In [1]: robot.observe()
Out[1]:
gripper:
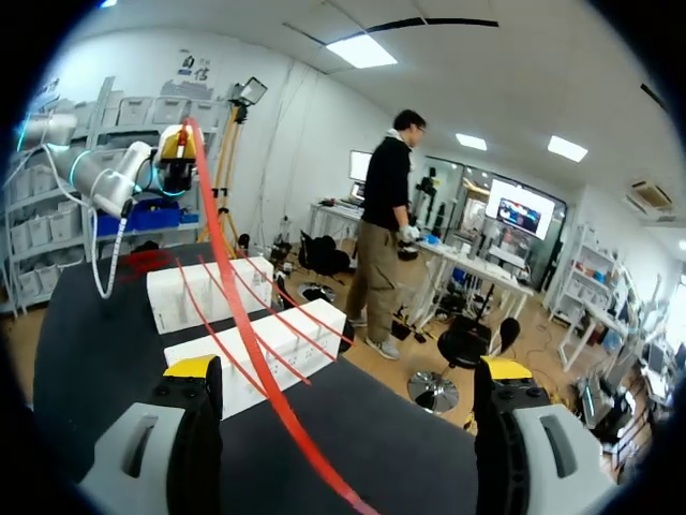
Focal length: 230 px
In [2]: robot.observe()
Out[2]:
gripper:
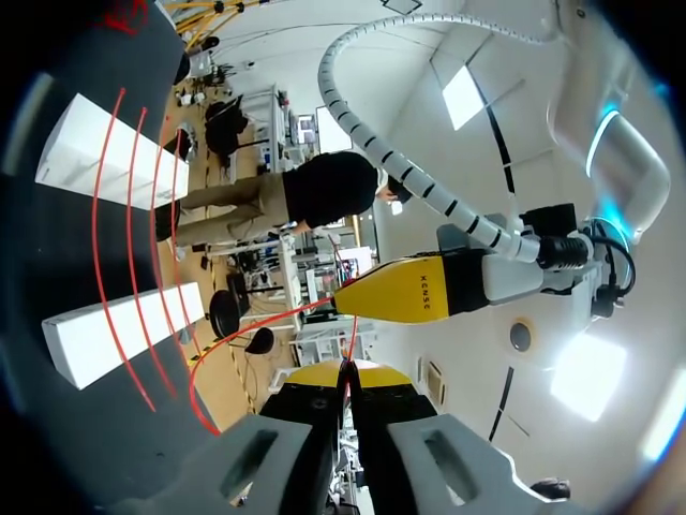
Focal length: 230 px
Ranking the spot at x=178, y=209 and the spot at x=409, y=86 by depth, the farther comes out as the spot at x=409, y=86.
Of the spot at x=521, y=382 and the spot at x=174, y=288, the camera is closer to the spot at x=174, y=288.
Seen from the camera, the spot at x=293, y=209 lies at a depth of 4 feet.
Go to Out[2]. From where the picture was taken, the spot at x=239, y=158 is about 8 feet away.
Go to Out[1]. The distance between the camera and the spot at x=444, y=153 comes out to 16 feet.
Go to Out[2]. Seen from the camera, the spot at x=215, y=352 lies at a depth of 5 feet.
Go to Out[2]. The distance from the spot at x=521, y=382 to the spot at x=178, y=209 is 9 feet.
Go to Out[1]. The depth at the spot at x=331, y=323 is 1 foot.
